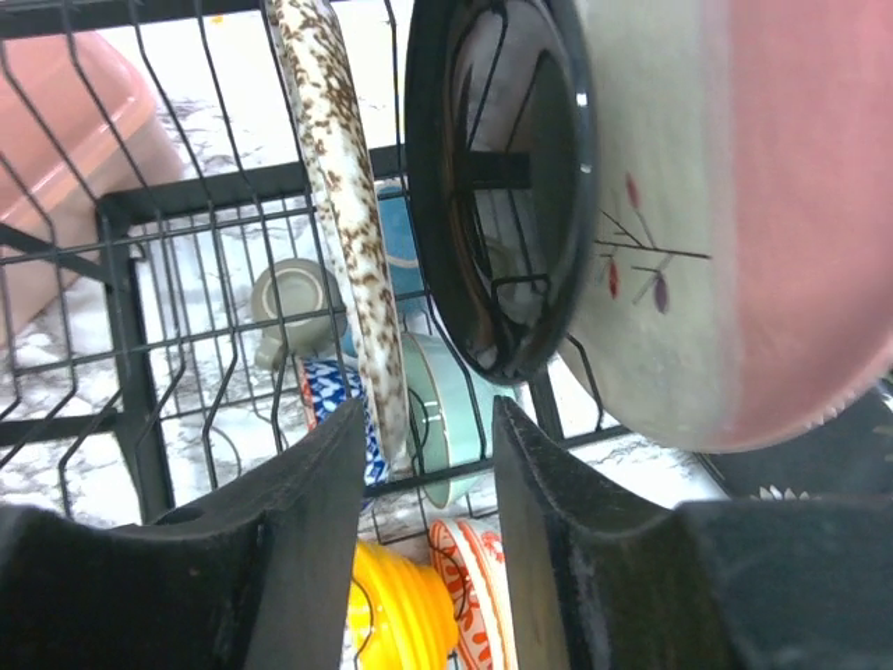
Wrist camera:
### Please estimate how far the mint green bowl near <441, 411> lies ahead of the gripper tips along its pointing axis.
Something like 9.2 centimeters.

### The dark plate near <500, 110>: nearer than 14 centimeters to the end effector's fingertips?
Yes.

### My fingers vs the mint green bowl near <441, 411>: how far apart, left to right?
Looks like 0.2 centimeters right.

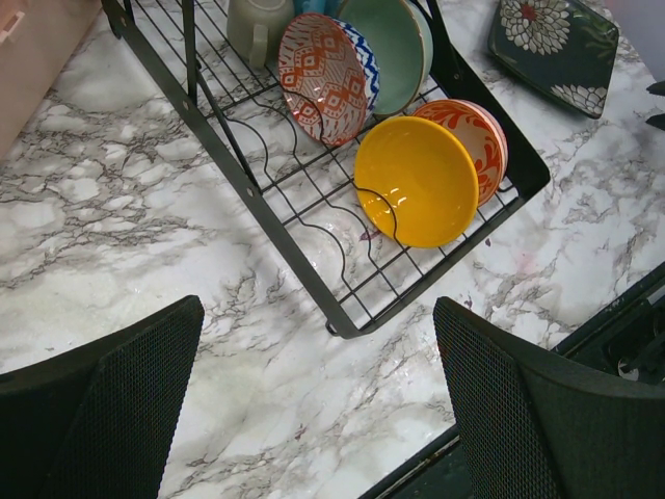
### Please estimate how far the rack near <294, 181> lies ahead of the gripper tips along its pointing axis.
Something like 24.5 centimeters.

### The yellow bowl near <411, 161>: nearer than 20 centimeters to the end effector's fingertips?
No.

### My fingers vs the mug near <257, 23>: how far apart, left to right?
Looks like 6.6 centimeters left.

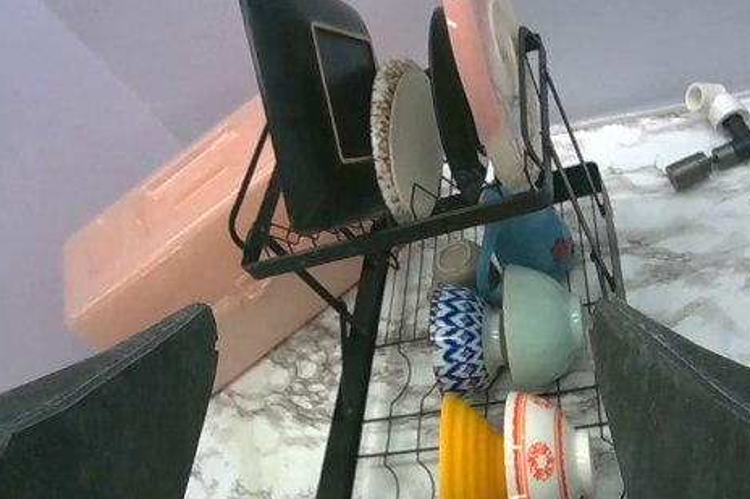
### Please estimate how far the dark plate near <311, 44> lies ahead of the gripper tips along its pointing axis.
Something like 31.5 centimeters.

### My fingers vs the dark plate near <311, 44>: how far apart, left to right?
Looks like 7.5 centimeters left.

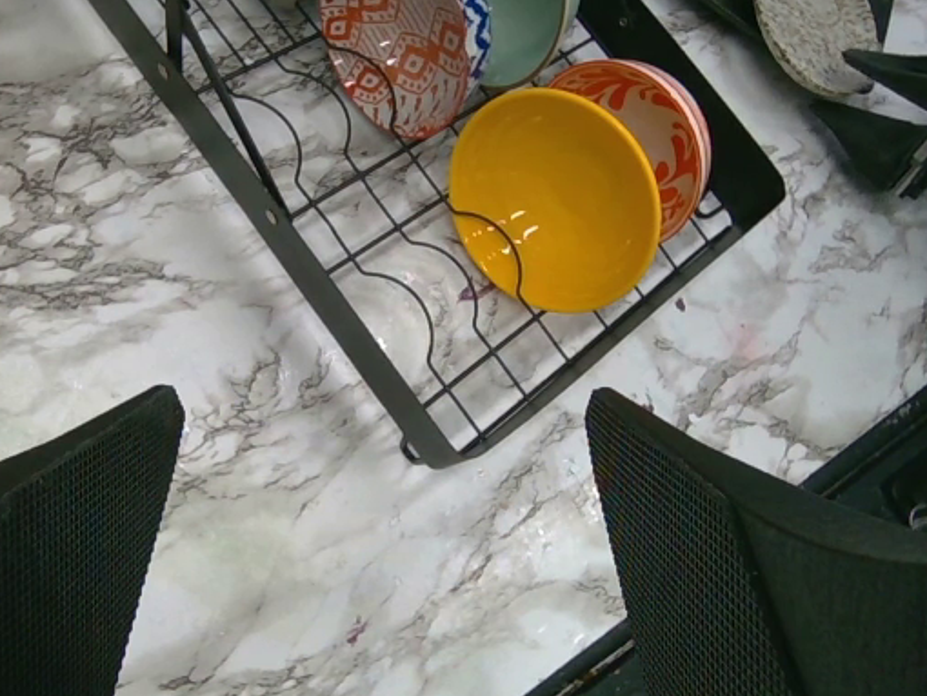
### Please estimate how far the rack near <346, 200> lies ahead of the gripper tips along its pointing axis.
Something like 24.6 centimeters.

### My fingers vs the rack near <346, 200>: how far apart, left to right?
Looks like 3.4 centimeters left.

